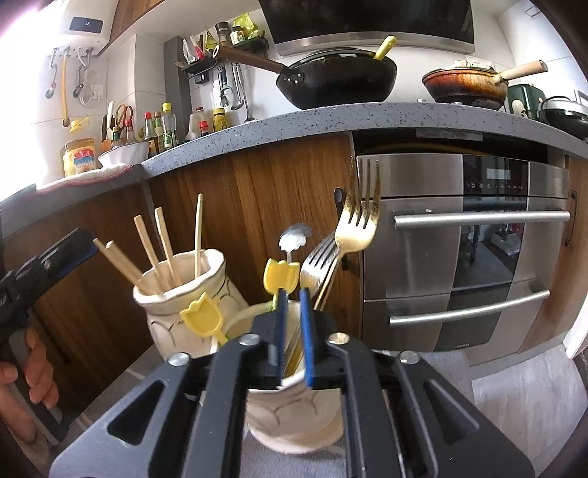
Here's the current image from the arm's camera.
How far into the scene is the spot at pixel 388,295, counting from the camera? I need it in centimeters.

43.1 centimeters

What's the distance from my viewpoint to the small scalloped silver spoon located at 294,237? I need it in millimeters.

174 millimeters

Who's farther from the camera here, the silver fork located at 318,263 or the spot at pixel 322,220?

the spot at pixel 322,220

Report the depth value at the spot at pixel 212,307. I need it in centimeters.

13.6 centimeters

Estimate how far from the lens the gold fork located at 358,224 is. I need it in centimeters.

14.0 centimeters

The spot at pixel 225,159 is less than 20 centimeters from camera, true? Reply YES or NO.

NO

